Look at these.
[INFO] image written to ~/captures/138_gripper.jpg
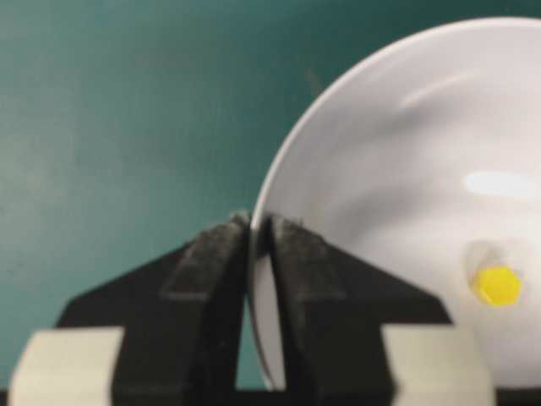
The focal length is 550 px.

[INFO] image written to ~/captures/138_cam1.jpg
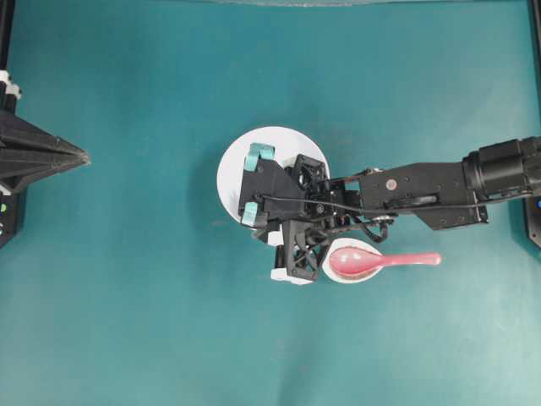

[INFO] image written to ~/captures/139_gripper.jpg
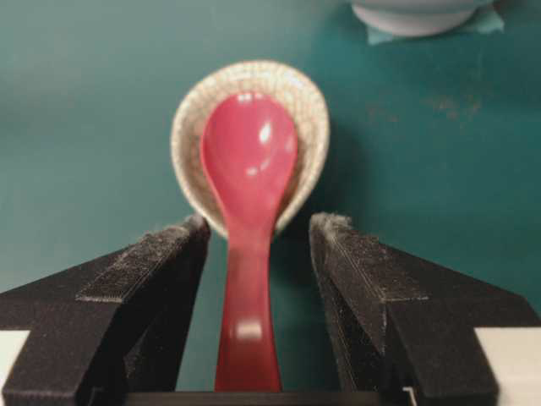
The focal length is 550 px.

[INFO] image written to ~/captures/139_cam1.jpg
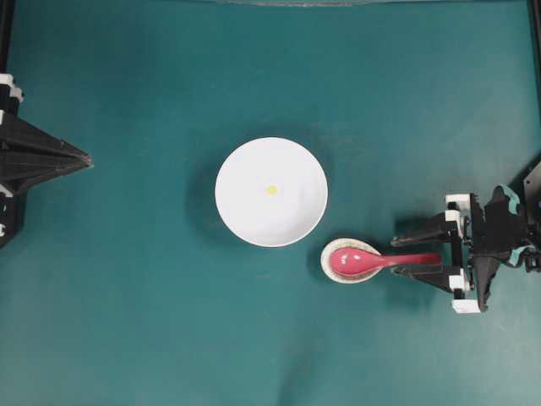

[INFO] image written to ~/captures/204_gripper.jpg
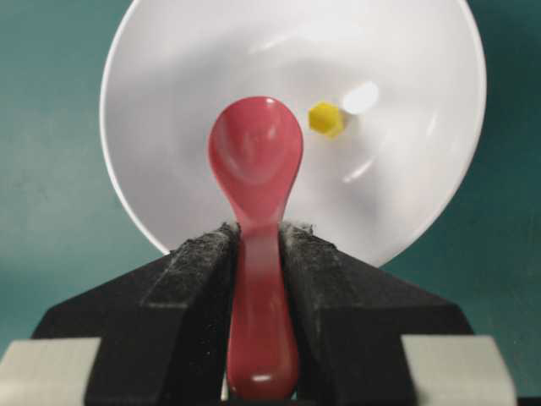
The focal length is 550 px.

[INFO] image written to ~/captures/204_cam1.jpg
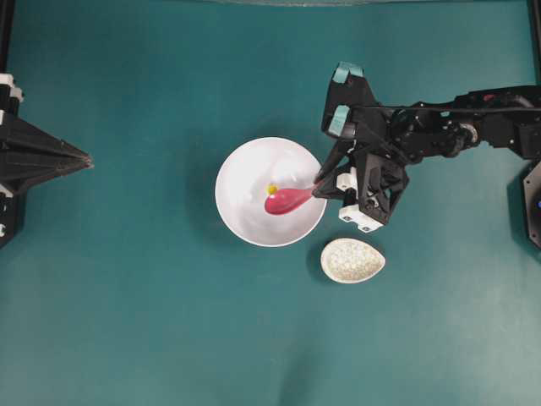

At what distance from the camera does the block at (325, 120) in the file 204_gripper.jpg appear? 0.24 meters.
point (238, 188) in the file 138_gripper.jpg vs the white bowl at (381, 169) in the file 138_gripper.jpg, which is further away Point (238, 188) in the file 138_gripper.jpg.
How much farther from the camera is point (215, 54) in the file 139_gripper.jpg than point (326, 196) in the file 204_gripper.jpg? 0.05 meters.
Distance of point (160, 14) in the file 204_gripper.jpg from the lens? 0.24 meters.
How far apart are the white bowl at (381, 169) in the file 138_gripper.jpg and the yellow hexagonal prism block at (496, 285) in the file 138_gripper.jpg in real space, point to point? 0.06 meters.
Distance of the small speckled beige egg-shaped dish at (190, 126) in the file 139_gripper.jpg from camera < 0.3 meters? Yep.
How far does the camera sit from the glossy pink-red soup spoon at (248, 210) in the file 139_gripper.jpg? 0.20 meters.
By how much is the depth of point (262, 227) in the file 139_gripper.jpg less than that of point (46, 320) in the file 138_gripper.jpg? 0.06 meters.
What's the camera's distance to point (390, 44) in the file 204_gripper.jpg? 0.25 meters.
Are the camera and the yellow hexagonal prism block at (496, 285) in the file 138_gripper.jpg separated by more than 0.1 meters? Yep.
